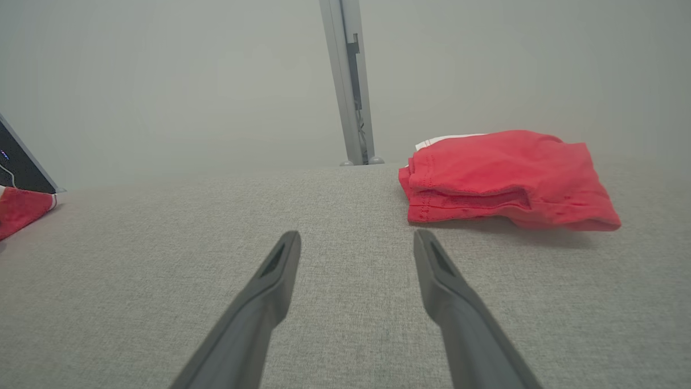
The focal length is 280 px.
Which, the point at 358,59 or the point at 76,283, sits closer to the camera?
the point at 76,283

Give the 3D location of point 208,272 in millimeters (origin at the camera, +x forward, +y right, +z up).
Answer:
(236, -116, -66)

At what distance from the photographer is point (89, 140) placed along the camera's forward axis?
812mm

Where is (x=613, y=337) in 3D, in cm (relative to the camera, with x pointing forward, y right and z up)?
(14.5, 15.3, -8.1)

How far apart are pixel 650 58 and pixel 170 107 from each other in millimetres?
1048

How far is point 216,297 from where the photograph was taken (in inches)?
8.34

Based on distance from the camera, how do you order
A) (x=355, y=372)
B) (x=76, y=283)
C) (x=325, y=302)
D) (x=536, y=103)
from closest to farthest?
(x=355, y=372) < (x=325, y=302) < (x=76, y=283) < (x=536, y=103)

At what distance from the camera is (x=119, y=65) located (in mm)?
682

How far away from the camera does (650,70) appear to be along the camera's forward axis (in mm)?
519

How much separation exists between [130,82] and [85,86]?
14.2 centimetres

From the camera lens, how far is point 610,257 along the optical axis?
0.637 feet

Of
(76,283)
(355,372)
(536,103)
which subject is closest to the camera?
(355,372)

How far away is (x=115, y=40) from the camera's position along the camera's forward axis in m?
0.651

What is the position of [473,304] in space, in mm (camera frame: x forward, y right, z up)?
(70, 33, -28)

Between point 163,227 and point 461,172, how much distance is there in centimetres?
31.6

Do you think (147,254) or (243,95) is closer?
(147,254)

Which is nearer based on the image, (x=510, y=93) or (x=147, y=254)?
(x=147, y=254)

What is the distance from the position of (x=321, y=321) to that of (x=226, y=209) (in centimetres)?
20.7

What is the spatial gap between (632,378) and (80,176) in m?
1.264

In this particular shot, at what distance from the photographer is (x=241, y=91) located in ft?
2.204

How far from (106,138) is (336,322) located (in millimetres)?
944

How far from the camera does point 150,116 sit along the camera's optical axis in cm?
74.2

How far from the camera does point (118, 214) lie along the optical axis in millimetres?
368
